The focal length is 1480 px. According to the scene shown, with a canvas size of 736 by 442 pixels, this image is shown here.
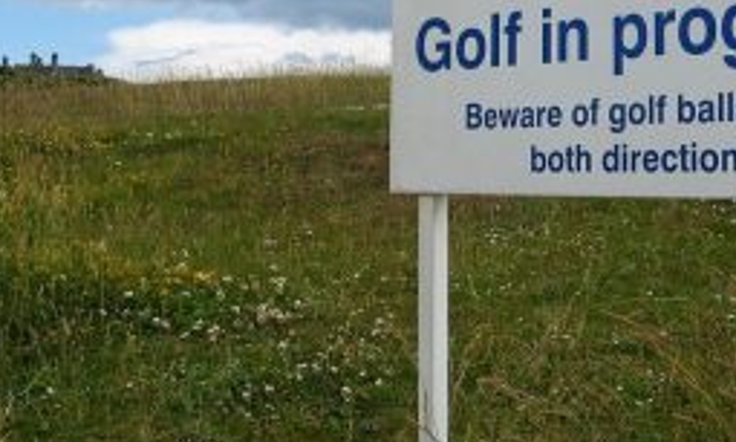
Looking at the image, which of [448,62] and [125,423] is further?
[125,423]

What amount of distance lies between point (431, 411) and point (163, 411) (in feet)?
8.65

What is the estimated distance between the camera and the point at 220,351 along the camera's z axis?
7.68 metres

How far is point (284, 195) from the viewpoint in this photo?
1204 centimetres

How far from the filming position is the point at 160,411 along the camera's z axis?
694cm

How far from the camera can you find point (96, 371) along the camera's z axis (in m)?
7.54

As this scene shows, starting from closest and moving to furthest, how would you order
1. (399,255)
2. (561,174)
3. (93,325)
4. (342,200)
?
(561,174)
(93,325)
(399,255)
(342,200)

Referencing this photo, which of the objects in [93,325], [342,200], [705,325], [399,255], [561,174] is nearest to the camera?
[561,174]

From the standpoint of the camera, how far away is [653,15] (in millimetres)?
4064

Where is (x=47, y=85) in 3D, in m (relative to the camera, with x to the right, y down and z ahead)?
(-4.71, -2.00, 21.75)

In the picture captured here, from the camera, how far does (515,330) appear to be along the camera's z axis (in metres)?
7.59

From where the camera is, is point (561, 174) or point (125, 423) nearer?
point (561, 174)

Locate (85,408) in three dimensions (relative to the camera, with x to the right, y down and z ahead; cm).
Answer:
(-132, 87, 700)

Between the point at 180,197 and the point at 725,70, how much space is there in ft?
28.0

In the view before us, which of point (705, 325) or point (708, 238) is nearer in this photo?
point (705, 325)

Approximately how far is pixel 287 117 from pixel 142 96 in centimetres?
402

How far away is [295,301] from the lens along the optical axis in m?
8.45

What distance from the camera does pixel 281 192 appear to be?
12.1 meters

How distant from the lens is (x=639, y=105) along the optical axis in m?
4.07

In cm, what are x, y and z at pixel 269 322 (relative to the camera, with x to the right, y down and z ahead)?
(-54, 55, 817)

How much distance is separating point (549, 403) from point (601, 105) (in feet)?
3.56

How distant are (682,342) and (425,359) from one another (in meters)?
2.42

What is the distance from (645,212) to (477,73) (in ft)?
20.3
